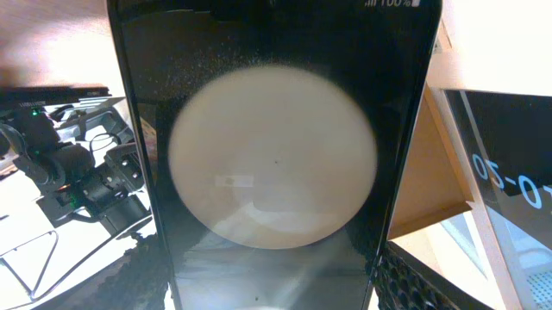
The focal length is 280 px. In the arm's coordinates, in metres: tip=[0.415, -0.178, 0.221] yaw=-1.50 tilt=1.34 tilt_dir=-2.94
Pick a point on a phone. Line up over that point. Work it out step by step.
Phone: pixel (276, 164)
Going straight down, the gripper lands at: (273, 254)
Error right in the picture ≈ 0.017 m
Error up in the picture ≈ 0.014 m
Picture right, in the arm's axes = (cos(yaw), sin(yaw)) = (cos(-1.50), sin(-1.50)) = (0.071, -0.997)
Picture up, in the arm's axes = (-sin(yaw), cos(yaw)) = (0.997, 0.071)
Move = error right · picture right + error up · picture up = 0.017 · (0.071, -0.997) + 0.014 · (0.997, 0.071) = (0.015, -0.016) m
New position = tip + move = (0.415, -0.178) + (0.015, -0.016) = (0.430, -0.194) m
Distance to move = √(0.015² + (-0.016)²) = 0.022 m
Lined up before moving (within 0.02 m)? 0.022 ≥ 0.02, so no
